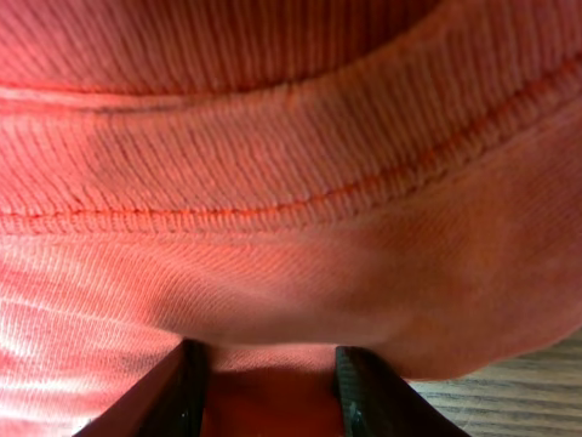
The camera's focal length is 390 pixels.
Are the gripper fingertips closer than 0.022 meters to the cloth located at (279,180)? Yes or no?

no

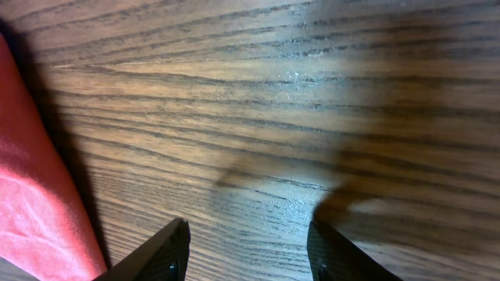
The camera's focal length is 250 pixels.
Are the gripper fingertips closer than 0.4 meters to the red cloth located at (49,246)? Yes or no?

yes

